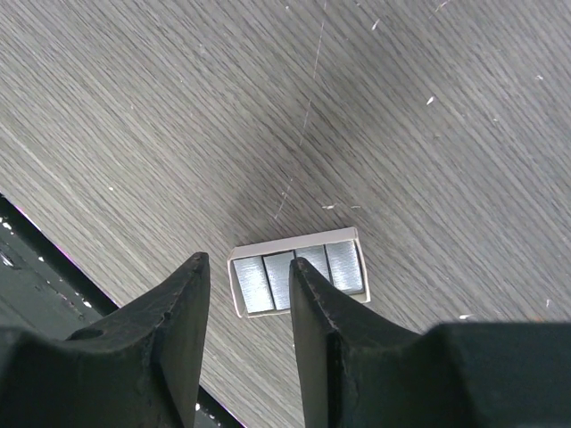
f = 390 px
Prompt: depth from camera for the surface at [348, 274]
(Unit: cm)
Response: 16.4

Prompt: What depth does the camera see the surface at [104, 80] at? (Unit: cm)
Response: 15.9

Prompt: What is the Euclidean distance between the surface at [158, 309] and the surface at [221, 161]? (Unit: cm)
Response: 8.9

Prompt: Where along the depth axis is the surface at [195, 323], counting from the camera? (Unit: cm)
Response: 11.2

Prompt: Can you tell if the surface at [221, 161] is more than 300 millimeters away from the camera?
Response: No.

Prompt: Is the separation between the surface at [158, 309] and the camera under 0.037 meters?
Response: No.

